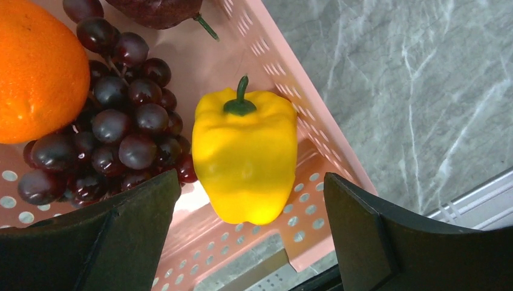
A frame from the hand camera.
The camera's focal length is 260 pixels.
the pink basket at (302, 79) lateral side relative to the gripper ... right
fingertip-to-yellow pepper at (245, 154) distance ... 14mm
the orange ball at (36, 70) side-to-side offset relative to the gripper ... 98mm to the left
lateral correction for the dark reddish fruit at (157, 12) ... left
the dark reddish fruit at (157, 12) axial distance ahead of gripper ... 68mm
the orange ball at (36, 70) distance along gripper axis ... 21mm
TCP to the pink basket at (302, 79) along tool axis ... 22mm
